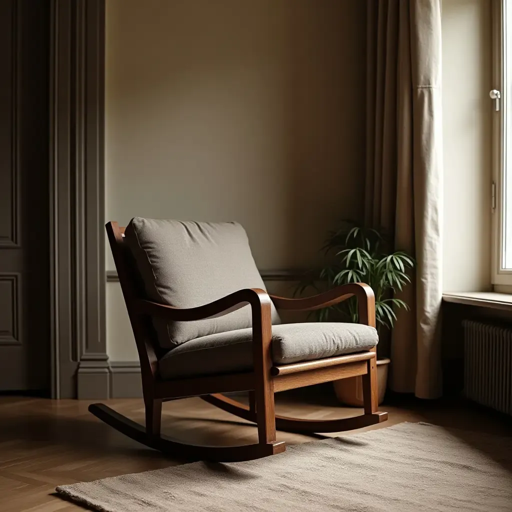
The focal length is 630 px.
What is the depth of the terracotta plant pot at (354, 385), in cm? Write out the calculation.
Endpoints: (334, 390), (390, 361)
Physical size ~ 29.2 cm
Size in pixels = sqrt((390 - 334)**2 + (390 - 361)**2) = 63 px
Depth = focal length * physical size / size in pixels = 630 * 29.2 / 63 = 292.0 cm
